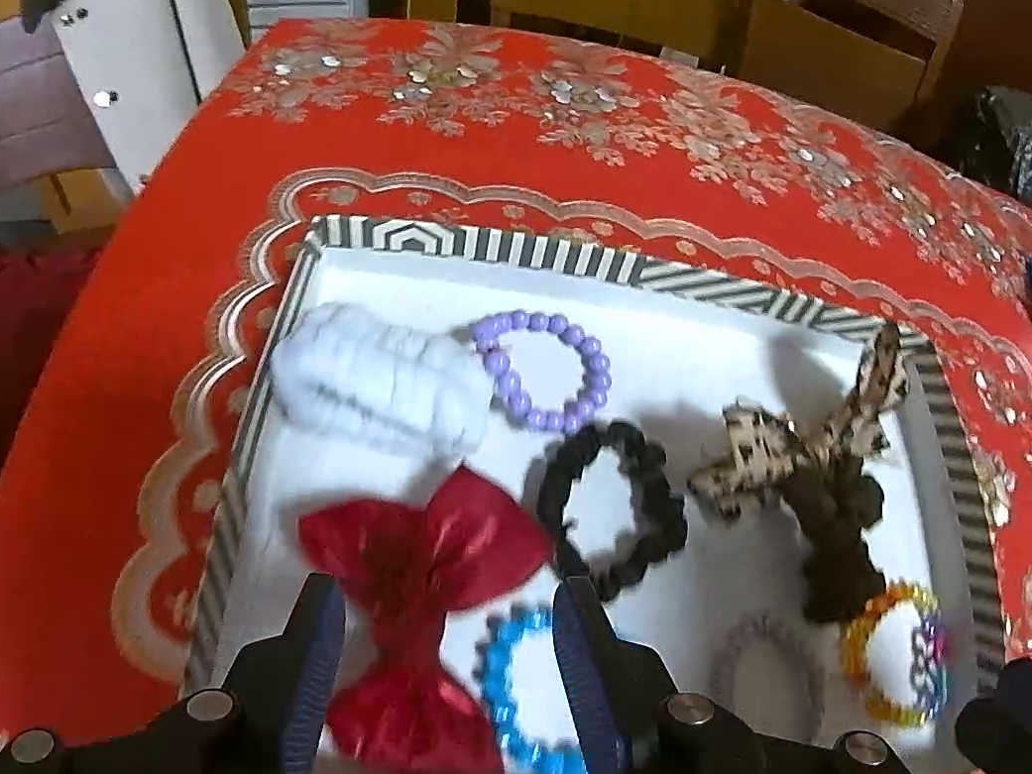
If we cropped this photo down to only its left half, would the cloth seen at <147, 31> still be in it?
yes
Which way, left or right in the camera view, would the red bow need to slide to close the horizontal gap with the black scrunchie seen at <642, 456>?
right
Would the cloth seen at <147, 31> be right of centre in a horizontally flipped copy of this image?
yes
A tool is carried from the black scrunchie seen at <642, 456> straight over to the red bow. Does it head left or right in the picture?
left
